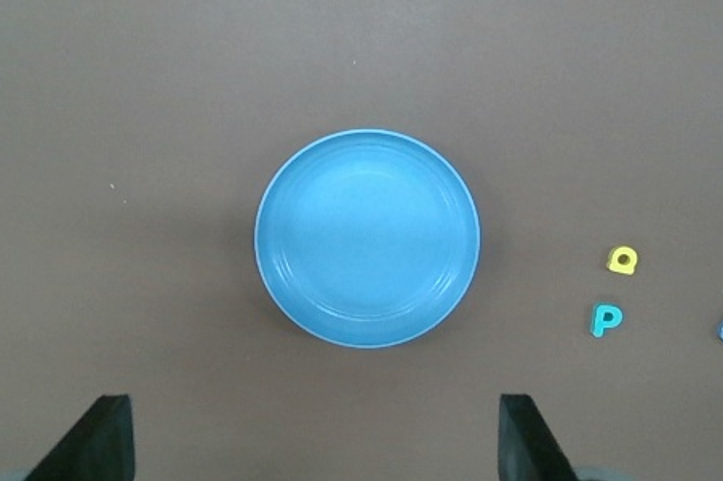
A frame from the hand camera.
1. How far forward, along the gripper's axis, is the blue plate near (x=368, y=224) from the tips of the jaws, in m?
0.398 m
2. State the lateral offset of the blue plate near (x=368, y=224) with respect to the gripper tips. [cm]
right: 2.0 cm
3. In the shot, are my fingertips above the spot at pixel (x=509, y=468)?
yes
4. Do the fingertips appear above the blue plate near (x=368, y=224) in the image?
no
